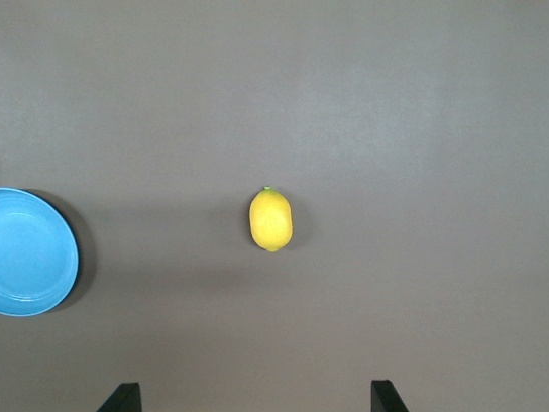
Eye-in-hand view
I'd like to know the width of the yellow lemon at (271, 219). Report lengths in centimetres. 6.1
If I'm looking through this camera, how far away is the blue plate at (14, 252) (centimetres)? 59.6
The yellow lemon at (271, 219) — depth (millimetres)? 536
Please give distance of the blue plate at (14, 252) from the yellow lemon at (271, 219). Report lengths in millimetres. 405
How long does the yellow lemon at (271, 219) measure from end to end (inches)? 3.6
